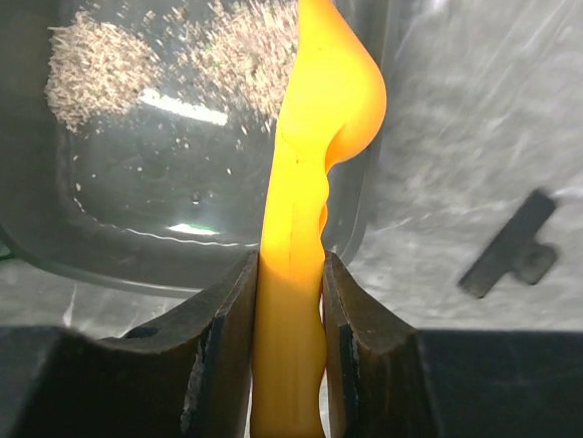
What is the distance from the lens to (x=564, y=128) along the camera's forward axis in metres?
0.301

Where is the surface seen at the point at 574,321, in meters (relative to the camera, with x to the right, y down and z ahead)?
(0.238, 0.086, 0.322)

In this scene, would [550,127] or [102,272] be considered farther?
[550,127]

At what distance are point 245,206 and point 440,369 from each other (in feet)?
0.949

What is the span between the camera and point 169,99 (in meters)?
0.307

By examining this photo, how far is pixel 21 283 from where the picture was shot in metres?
0.335

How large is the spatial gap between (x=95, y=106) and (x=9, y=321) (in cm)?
19.7

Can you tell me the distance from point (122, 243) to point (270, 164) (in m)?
0.132

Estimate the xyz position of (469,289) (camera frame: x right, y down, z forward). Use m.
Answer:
(0.146, 0.058, 0.319)

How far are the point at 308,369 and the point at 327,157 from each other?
81 mm

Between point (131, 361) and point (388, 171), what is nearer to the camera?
point (131, 361)

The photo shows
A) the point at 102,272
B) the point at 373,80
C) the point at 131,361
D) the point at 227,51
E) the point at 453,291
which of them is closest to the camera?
the point at 131,361

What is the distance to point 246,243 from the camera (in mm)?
319

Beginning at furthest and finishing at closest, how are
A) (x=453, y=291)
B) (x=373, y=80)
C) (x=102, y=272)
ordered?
(x=453, y=291)
(x=102, y=272)
(x=373, y=80)

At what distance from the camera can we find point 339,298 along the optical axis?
9.6 cm

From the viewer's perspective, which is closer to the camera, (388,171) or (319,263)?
(319,263)

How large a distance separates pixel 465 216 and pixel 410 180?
0.175 feet

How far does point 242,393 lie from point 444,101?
27.5 centimetres

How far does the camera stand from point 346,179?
0.292 metres

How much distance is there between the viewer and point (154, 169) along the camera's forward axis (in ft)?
1.033

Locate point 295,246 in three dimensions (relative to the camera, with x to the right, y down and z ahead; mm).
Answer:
(1, 9, 132)

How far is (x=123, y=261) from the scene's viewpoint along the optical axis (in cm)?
28.9

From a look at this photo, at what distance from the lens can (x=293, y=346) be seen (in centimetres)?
11.6
